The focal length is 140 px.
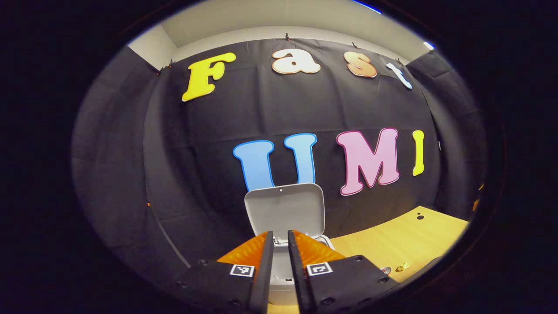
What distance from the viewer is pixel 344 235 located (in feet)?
2.023

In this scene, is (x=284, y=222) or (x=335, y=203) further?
(x=335, y=203)

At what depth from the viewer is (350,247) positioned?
0.503m

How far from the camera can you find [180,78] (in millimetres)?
518

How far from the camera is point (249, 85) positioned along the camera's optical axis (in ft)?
1.782

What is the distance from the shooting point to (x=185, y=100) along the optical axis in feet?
1.783

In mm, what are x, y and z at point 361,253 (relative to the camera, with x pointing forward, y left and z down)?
(430, -392, 498)

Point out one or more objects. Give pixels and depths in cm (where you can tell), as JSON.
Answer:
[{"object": "can", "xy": [385, 270]}, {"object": "paper", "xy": [402, 266]}, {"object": "raised lid", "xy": [286, 208], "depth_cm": 32.8}]

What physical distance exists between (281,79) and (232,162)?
0.481 metres

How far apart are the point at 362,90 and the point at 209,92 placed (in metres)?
0.742

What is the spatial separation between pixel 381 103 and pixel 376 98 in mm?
37

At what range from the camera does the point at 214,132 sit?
0.555m

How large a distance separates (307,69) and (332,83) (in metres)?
0.143

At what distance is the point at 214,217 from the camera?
0.595 m

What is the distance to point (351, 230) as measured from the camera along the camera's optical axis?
606 mm

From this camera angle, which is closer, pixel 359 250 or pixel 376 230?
pixel 359 250

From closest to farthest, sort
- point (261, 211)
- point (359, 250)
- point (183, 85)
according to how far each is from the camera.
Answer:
1. point (261, 211)
2. point (359, 250)
3. point (183, 85)

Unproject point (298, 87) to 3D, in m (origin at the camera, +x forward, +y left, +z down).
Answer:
(0.538, -0.089, -0.372)
